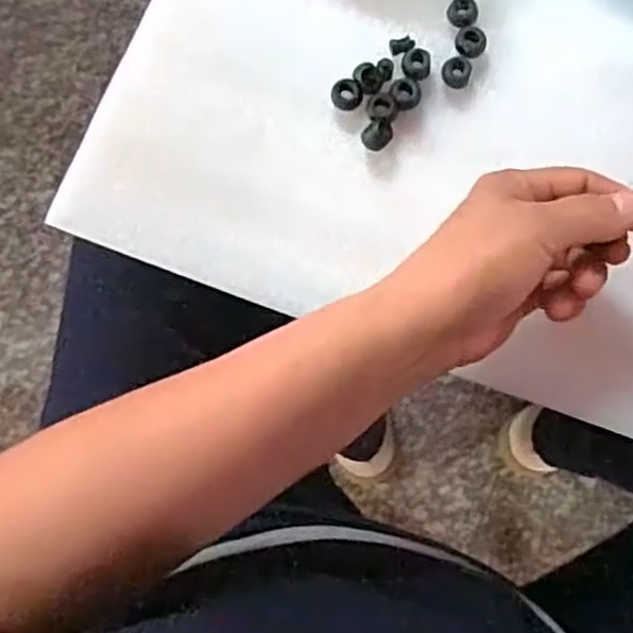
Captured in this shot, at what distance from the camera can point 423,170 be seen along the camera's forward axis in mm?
400

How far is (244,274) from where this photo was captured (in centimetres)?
40.2

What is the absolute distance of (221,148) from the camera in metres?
0.405

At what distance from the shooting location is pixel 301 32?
41.5 centimetres

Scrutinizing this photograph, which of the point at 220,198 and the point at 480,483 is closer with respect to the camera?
the point at 220,198

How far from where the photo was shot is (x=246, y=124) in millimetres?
407

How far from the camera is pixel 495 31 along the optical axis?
0.408 meters

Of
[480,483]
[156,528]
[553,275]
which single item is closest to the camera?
[156,528]

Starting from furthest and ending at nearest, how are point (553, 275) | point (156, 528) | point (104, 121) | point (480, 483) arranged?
point (480, 483) → point (104, 121) → point (553, 275) → point (156, 528)

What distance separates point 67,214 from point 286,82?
0.450ft

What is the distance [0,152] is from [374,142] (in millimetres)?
762

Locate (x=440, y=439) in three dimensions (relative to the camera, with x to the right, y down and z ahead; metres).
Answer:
(0.149, 0.142, 0.875)

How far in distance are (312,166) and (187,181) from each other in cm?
6.9

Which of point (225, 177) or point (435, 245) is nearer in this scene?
point (435, 245)

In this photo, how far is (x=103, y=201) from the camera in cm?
39.6

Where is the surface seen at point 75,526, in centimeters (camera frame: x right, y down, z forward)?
(-9.1, 7.9, 30.8)

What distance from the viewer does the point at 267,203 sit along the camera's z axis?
15.98 inches

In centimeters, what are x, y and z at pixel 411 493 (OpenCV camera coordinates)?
(11.3, 20.1, 86.9)

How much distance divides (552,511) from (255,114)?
2.091ft

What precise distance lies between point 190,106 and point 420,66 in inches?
5.11

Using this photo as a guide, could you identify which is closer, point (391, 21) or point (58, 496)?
point (58, 496)

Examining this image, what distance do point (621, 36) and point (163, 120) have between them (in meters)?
0.268

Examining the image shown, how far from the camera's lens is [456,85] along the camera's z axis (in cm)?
40.3
